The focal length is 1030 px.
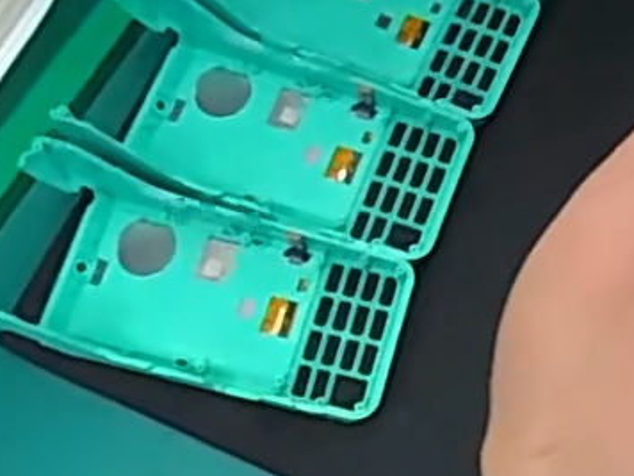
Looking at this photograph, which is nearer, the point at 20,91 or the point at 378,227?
the point at 378,227

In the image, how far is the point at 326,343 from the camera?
0.46m

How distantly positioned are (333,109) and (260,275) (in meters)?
0.09

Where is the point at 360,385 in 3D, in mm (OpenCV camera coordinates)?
(19, 64, 450)

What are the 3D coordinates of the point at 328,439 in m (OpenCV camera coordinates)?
(0.006, 0.086, 0.447)

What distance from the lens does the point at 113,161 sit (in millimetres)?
464

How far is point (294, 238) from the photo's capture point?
18.58 inches

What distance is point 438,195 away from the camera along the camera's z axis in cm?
46.8

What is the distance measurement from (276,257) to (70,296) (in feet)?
0.30

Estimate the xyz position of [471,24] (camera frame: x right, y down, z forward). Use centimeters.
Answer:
(7.5, -10.5, 50.0)

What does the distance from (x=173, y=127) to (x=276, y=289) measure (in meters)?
0.10

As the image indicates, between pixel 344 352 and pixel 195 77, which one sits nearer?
pixel 344 352

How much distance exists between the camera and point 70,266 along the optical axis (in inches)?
19.26

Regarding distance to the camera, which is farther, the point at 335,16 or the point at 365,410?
the point at 335,16

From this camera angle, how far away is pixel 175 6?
1.632 ft

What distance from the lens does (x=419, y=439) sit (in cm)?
44.9

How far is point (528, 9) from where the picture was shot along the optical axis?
48.5cm

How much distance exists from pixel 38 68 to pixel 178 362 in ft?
0.55

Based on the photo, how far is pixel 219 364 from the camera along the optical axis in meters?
0.46

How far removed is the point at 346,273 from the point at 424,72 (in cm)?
10.7

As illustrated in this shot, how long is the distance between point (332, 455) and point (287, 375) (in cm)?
4.0
